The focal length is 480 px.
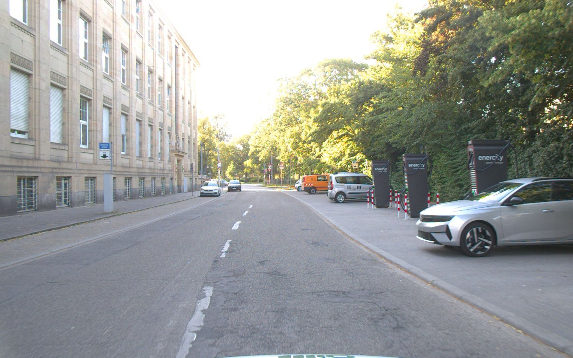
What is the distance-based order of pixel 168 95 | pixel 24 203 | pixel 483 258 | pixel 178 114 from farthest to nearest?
pixel 178 114 → pixel 168 95 → pixel 24 203 → pixel 483 258

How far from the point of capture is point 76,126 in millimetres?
24772

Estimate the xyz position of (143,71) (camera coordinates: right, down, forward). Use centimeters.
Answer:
(-1146, -774, 3730)

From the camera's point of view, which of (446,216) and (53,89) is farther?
(53,89)

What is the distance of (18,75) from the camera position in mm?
19992

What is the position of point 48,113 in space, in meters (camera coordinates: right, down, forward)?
(-10.96, -2.70, 21.74)

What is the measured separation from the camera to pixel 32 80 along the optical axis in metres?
20.8

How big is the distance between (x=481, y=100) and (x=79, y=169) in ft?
65.5

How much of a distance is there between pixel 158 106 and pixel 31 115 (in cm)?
2089

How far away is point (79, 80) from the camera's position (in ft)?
82.6

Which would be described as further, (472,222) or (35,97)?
(35,97)

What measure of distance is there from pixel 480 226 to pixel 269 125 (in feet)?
217

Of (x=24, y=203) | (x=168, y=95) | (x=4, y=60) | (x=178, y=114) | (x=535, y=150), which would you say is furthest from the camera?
(x=178, y=114)

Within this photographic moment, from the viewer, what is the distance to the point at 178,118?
50348 mm

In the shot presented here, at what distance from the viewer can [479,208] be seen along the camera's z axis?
947 cm

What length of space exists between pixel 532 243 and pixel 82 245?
34.5 feet

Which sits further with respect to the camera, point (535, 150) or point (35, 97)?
point (35, 97)

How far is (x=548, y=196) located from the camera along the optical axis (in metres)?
9.96

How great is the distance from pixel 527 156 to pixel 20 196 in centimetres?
1949

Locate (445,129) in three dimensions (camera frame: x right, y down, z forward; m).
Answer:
(7.42, -2.12, 23.24)

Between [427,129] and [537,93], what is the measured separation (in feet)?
51.7

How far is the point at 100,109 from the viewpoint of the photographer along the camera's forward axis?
28.1 metres

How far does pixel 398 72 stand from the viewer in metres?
23.3
